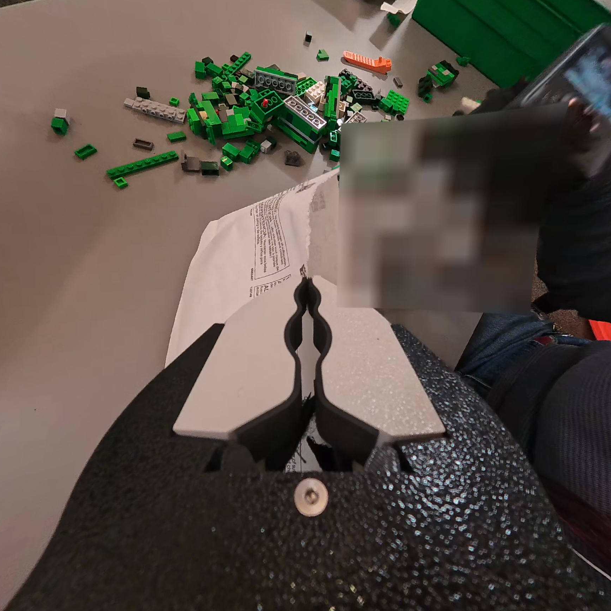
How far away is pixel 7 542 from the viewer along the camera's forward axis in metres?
0.169

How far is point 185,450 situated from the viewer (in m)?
0.061

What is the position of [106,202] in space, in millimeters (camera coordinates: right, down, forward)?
(-173, -90, 247)

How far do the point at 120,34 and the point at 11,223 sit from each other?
0.252 meters

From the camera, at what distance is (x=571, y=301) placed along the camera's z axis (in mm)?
370

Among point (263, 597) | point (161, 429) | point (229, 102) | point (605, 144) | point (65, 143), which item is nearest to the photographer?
point (263, 597)

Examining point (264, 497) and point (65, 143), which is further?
point (65, 143)

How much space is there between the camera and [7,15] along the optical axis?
0.281 metres

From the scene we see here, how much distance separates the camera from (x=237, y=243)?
191 millimetres

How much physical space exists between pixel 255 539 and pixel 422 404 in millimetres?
46

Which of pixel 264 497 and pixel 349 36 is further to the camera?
pixel 349 36

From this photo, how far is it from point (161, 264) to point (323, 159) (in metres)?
0.215

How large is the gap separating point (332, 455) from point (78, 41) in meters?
0.475

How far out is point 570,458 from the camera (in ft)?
0.759

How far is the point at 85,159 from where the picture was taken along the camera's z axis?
0.254 m

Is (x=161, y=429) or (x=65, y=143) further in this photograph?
(x=65, y=143)

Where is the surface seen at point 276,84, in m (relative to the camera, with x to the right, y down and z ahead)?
(-0.034, -0.259, 0.328)

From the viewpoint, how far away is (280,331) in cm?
9.3

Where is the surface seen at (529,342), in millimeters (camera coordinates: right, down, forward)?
(322, 53, 410)

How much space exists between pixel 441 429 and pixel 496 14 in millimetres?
637

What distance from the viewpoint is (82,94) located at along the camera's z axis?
0.900 feet

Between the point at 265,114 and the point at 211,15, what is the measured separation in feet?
0.692

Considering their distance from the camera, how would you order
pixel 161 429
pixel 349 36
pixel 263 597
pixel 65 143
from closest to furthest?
pixel 263 597, pixel 161 429, pixel 65 143, pixel 349 36
